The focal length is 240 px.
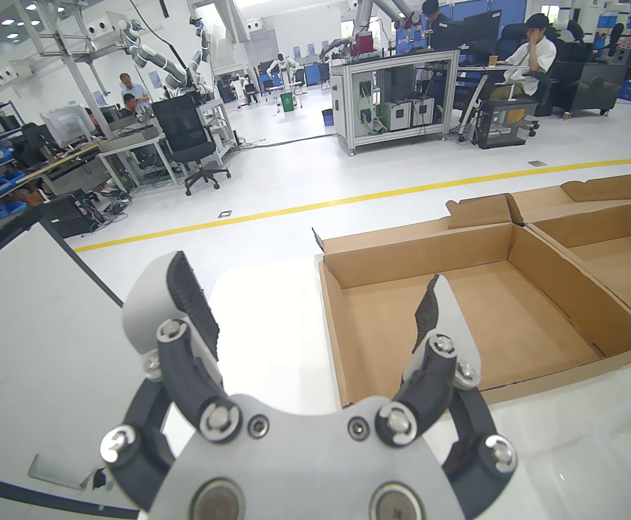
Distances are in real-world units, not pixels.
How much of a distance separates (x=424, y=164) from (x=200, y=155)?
2467mm

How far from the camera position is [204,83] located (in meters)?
3.32

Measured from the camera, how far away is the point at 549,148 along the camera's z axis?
2.23m

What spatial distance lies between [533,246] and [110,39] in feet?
16.06

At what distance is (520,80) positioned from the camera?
223.9cm

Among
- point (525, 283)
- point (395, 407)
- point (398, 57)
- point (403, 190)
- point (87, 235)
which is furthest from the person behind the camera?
point (87, 235)

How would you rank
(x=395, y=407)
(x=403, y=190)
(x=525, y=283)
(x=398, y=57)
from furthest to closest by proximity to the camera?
(x=398, y=57)
(x=403, y=190)
(x=525, y=283)
(x=395, y=407)

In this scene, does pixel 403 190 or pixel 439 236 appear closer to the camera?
pixel 439 236

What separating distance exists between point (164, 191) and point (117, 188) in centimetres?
104.6

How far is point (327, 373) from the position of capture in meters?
0.31

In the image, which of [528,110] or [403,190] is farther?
[528,110]

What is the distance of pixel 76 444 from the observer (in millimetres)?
349

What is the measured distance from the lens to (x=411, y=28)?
94.15 inches

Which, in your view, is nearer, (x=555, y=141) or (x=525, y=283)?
(x=525, y=283)

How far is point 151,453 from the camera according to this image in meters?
0.06

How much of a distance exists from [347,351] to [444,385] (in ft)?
0.69

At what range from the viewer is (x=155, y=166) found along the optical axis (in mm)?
3489

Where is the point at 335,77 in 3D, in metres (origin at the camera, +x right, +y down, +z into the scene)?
(0.325, -2.136, 2.627)

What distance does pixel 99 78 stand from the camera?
3.15 meters

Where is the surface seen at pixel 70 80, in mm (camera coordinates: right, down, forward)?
(-3422, -2639, 3007)

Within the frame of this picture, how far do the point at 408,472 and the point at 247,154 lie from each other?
4075mm

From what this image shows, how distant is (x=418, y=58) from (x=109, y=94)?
441.5cm

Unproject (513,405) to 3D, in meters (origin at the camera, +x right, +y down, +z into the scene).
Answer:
(0.219, 0.152, 0.233)
